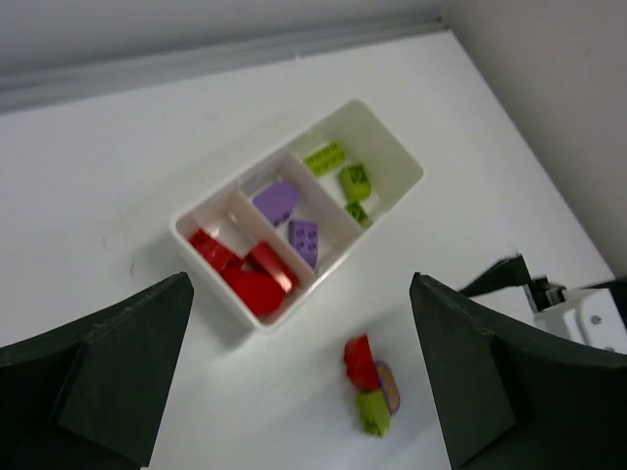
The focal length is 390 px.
> in the frame, does the lime green lego at (370, 403) sit left or right of the purple lego at (275, 201)?
A: right B: left
A
> For reaching the lime green lego at (370, 403), does the purple lego at (275, 201) go up or down in the picture?
A: up B: down
B
